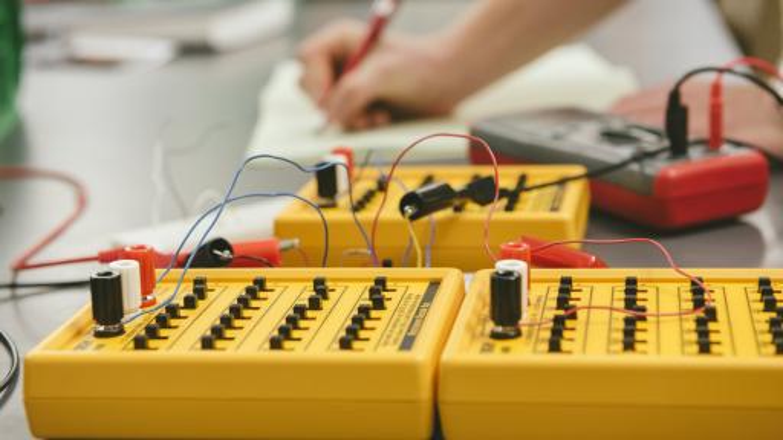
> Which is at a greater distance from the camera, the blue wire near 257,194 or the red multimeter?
red multimeter
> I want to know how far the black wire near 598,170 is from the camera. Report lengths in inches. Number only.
32.7
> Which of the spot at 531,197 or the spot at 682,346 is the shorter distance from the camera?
spot at 682,346
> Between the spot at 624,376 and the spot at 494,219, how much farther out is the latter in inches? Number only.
7.0
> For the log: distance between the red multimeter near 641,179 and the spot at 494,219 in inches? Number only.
3.7
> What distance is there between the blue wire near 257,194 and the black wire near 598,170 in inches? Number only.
8.0
